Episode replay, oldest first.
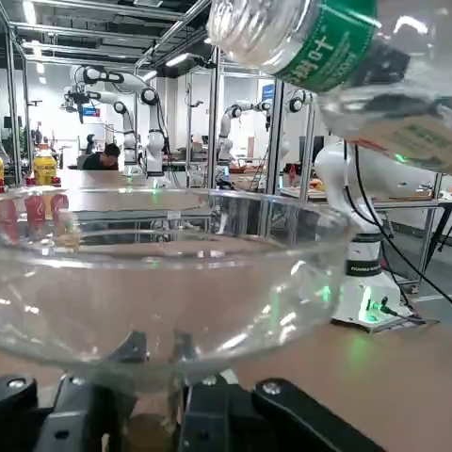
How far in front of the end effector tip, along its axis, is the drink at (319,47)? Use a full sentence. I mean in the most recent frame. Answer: Along the gripper's pointing direction, the drink at (319,47) lies ahead of the fingertips by 132 mm.
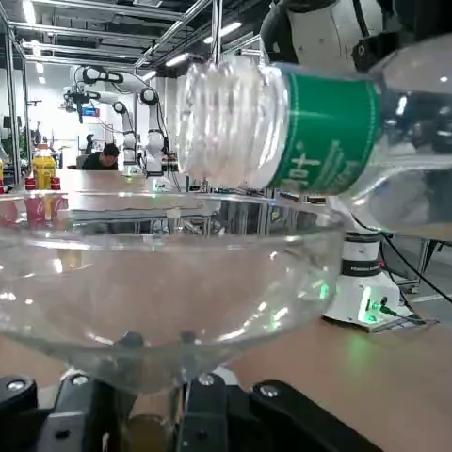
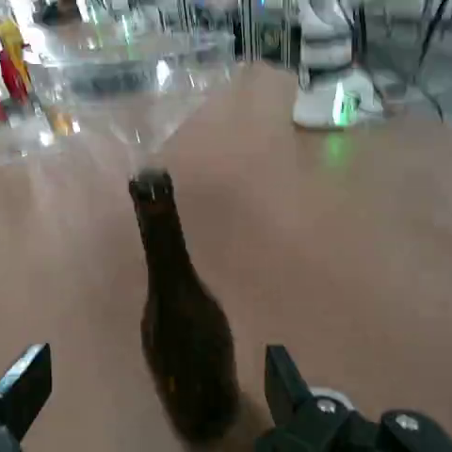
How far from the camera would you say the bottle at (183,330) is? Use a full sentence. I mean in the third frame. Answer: The camera depth at the bottle at (183,330) is 292 mm.
